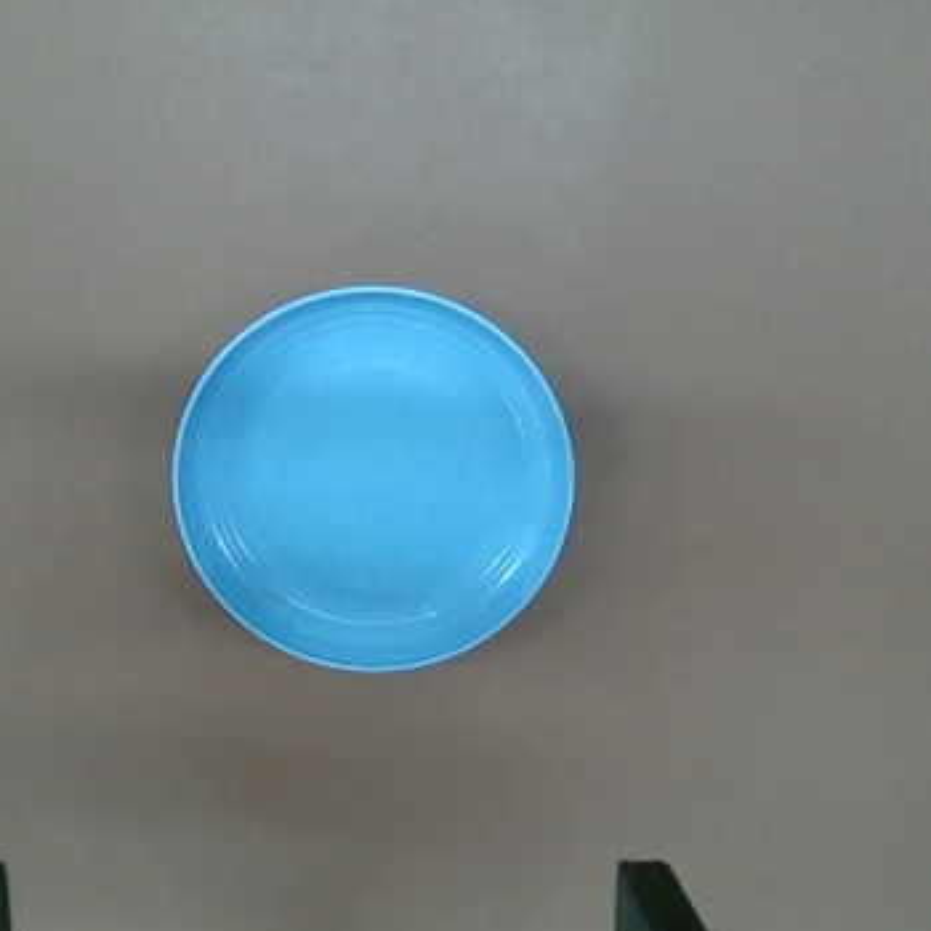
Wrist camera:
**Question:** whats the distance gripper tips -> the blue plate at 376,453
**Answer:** Distance is 369 mm.

